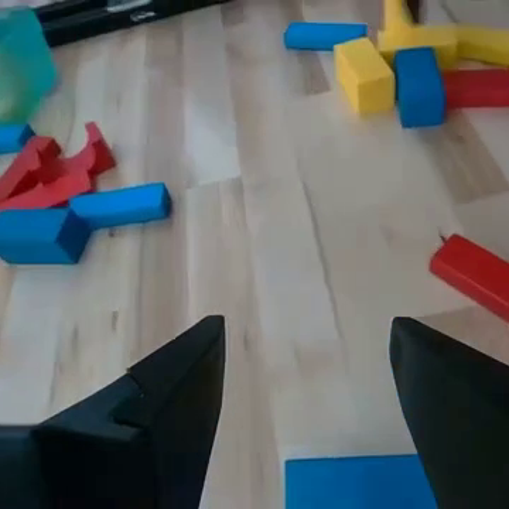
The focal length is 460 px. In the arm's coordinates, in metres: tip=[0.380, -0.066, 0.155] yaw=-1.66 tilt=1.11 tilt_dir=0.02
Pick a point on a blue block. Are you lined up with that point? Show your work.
Blue block: pixel (358, 482)
Where the gripper would land if lowered straight down: (354, 492)
Gap right in the image ~ 0.002 m
Gap up in the image ~ 0.003 m
Image right, in the arm's axes = (cos(yaw), sin(yaw)) = (cos(-1.66), sin(-1.66)) = (-0.089, -0.996)
Image up, in the arm's axes = (-sin(yaw), cos(yaw)) = (0.996, -0.089)
Move = gap right * image right + gap up * image up = 0.002 * (-0.089, -0.996) + 0.003 * (0.996, -0.089) = (0.003, -0.002) m
Target = tip + move = (0.380, -0.066) + (0.003, -0.002) = (0.383, -0.068) m
Length of the move = sqrt(0.003**2 + (-0.002)**2) = 0.004 m
Lined up (within 0.02 m)? 0.004 < 0.02, so yes
